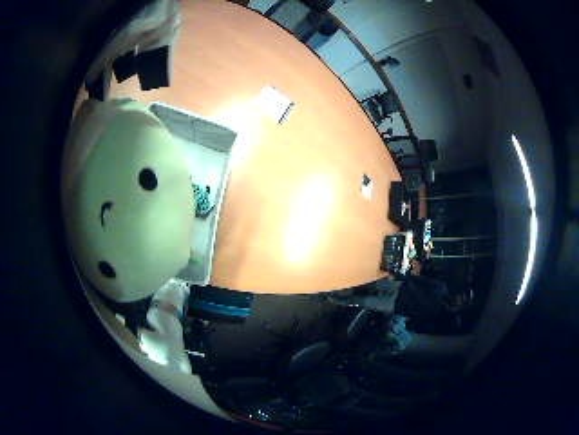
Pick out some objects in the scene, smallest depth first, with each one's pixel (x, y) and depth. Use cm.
1. white plastic tray: [208, 145], 33.6 cm
2. small white card: [277, 106], 53.1 cm
3. small white card: [366, 185], 93.2 cm

